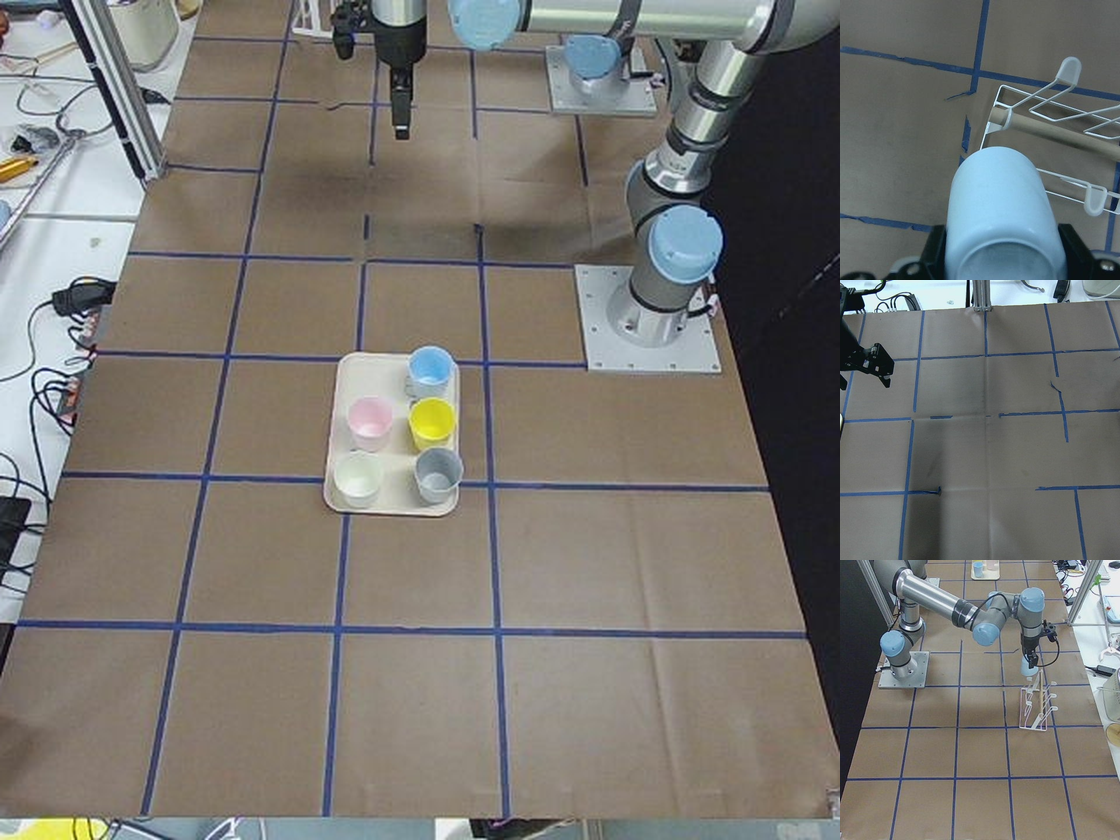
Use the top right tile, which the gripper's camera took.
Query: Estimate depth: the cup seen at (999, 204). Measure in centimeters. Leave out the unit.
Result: 12.7
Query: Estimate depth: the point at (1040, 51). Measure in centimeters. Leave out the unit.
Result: 40.3
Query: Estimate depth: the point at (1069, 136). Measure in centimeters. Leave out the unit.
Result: 22.6
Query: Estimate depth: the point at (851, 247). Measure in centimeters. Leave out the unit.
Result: 39.1
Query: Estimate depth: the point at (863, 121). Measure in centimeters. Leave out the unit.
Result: 39.2
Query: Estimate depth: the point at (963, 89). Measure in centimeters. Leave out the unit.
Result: 39.8
